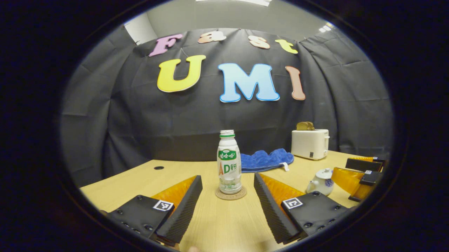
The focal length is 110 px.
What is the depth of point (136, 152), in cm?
54.2
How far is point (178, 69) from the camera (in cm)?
54.3
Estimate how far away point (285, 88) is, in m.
0.591
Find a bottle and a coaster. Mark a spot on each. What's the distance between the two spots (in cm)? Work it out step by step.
Bottle: pixel (229, 164), depth ≈ 23.5 cm
Coaster: pixel (231, 197), depth ≈ 24.0 cm
Offset across the image ≈ 11.4 cm
Depth offset = 24.0 − 23.5 = 0.5 cm
Total distance = √(offset across the image² + depth offset²) = √(11.4² + 0.5²) = 11.4 cm
